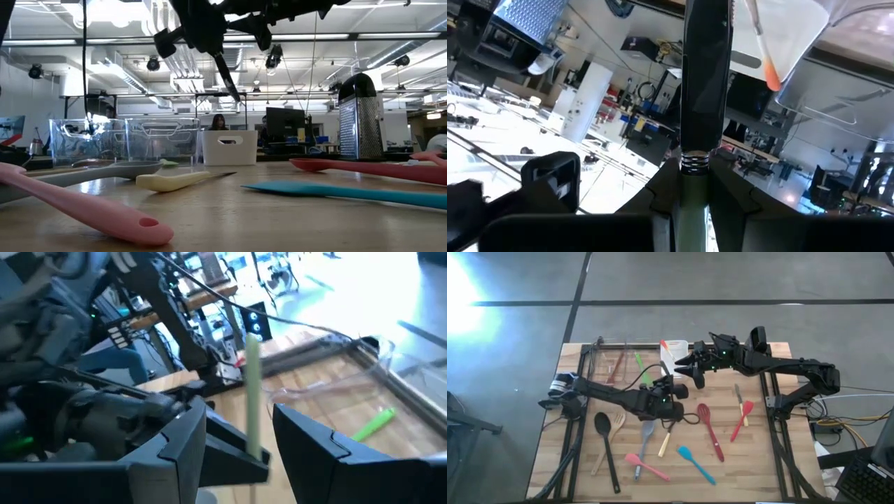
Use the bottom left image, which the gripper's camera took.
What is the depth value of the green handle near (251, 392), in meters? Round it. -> 0.14 m
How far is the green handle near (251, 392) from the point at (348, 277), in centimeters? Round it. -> 378 cm
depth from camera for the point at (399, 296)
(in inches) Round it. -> 94 in
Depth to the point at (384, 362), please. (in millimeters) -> 494 mm
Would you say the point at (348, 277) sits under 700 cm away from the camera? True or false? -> true
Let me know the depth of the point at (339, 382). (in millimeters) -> 517 mm
